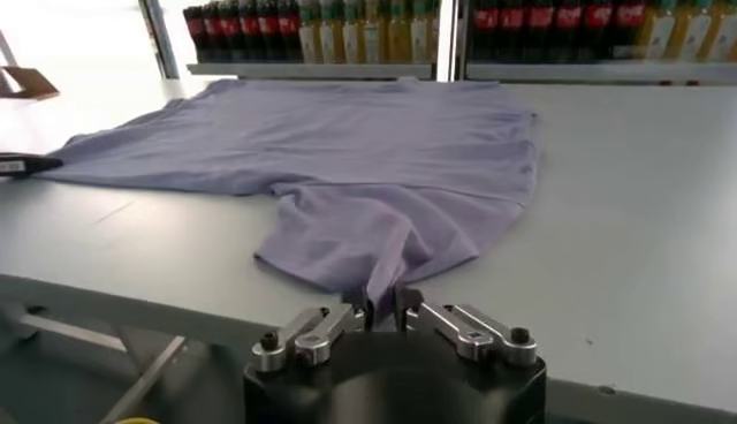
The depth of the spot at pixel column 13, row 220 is 14 inches.
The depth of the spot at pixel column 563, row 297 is 10 inches.
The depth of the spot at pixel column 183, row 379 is 42 inches.
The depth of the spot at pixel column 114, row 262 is 12 inches.
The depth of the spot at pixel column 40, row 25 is 88 inches.
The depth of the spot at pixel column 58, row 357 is 45 inches.
